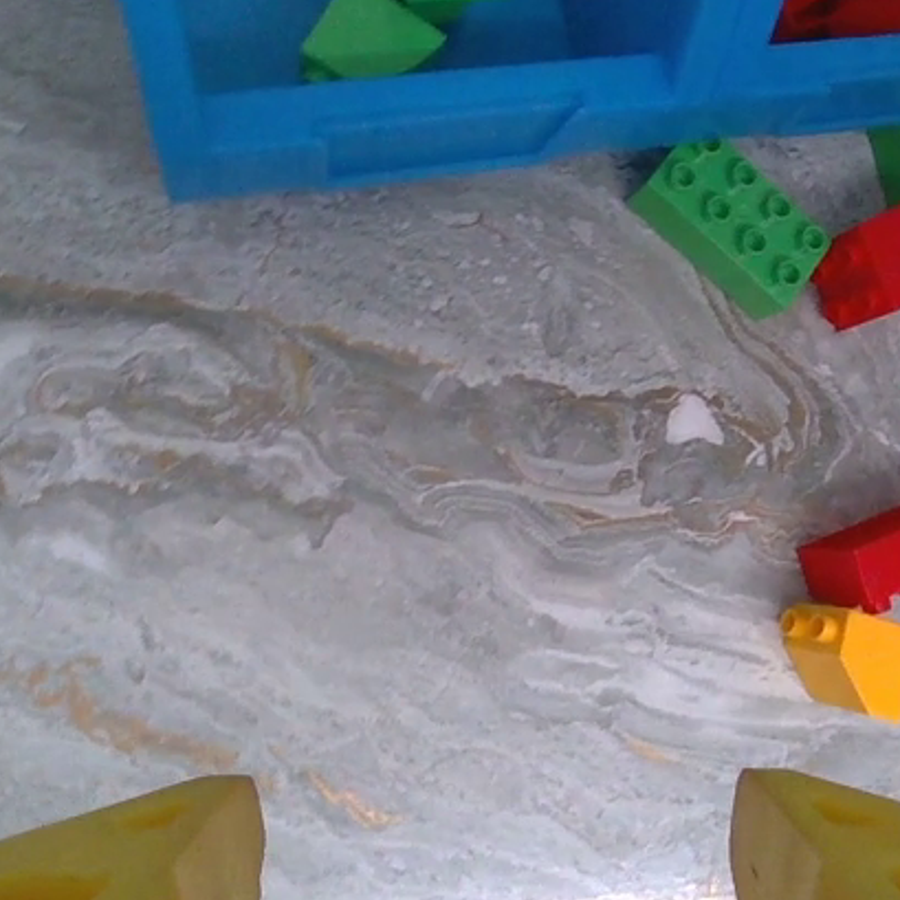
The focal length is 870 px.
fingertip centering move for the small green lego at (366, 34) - 4 cm left and 9 cm up
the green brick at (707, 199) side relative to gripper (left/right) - right
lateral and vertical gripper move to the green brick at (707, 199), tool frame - 7 cm right and 4 cm up
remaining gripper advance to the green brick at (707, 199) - 23 cm
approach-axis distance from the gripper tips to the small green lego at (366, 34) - 20 cm
